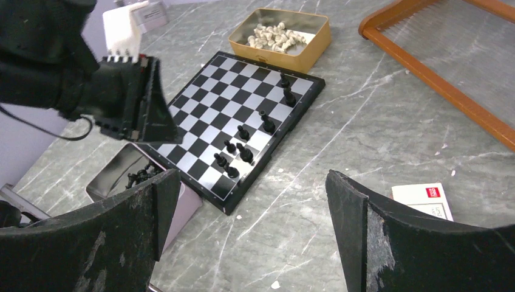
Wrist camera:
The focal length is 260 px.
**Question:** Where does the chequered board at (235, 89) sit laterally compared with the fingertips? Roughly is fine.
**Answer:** left 49mm

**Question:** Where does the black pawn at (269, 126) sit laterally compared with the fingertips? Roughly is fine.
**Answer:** right 16mm

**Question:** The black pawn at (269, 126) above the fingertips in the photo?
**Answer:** yes

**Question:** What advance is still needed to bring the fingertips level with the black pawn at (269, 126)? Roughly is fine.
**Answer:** approx. 220mm

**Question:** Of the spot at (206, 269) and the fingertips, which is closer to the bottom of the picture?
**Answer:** the spot at (206, 269)

